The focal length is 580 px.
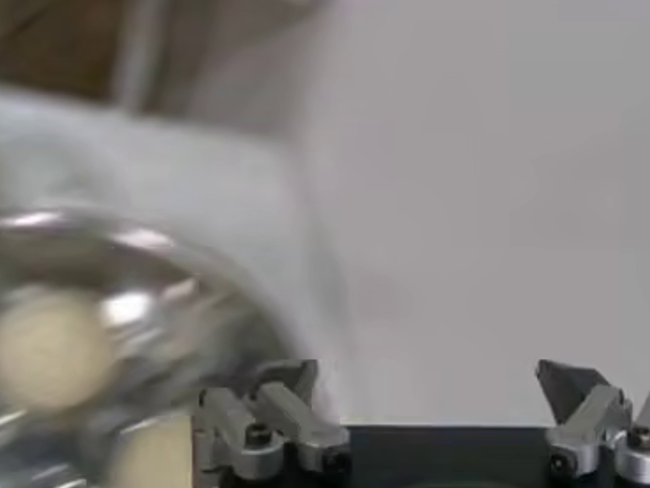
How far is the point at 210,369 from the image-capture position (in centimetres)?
39.8

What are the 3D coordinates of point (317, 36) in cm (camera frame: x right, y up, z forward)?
(-0.8, 31.5, 87.9)

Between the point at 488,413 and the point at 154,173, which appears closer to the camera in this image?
the point at 488,413

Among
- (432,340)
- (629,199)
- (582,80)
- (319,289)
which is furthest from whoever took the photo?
(319,289)

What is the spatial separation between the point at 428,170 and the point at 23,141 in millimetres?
474

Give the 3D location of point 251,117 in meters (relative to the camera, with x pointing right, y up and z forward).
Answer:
(-0.135, 0.240, 1.116)

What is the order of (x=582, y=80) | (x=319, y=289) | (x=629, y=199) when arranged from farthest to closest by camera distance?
(x=319, y=289) > (x=582, y=80) > (x=629, y=199)

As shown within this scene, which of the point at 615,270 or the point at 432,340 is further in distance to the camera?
the point at 432,340

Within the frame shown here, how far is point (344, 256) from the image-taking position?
0.71 meters

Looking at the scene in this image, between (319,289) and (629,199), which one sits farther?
(319,289)

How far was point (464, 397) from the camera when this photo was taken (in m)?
0.48

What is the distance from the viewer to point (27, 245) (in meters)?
0.39

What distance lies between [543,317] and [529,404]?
6.5 cm

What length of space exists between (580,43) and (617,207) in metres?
0.13

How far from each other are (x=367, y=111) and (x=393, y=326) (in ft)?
0.90

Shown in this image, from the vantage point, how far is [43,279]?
1.315 feet

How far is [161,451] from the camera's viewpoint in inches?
13.73

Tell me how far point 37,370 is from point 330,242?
0.43 meters

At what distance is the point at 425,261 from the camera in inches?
21.81

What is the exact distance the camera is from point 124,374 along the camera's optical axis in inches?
15.25

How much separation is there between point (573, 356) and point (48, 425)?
33.3 cm

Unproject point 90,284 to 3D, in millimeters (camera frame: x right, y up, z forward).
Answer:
(-153, -27, 406)

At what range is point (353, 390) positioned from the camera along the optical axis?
639 millimetres
